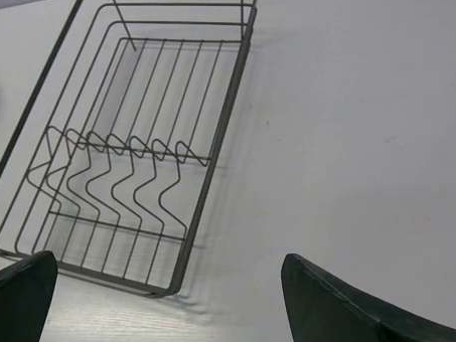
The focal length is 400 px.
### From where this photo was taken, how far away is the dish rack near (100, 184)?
~21.5 inches.

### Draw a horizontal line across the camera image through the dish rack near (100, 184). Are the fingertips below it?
Yes.

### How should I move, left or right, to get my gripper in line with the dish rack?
Left.

